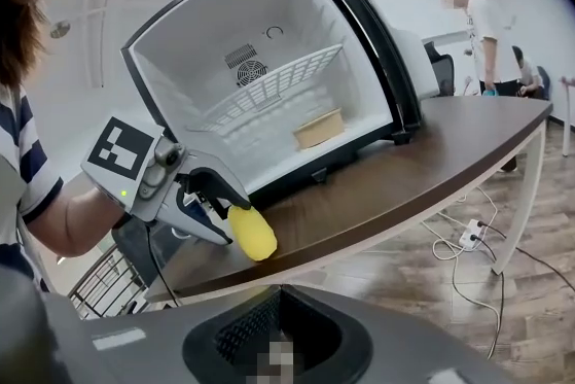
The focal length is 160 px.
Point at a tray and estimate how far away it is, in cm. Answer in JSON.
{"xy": [320, 129], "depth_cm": 29.0}
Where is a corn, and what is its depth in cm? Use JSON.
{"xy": [252, 232], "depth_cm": 18.5}
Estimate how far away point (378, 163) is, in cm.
24.2
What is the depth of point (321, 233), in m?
0.173
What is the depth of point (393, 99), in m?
0.218
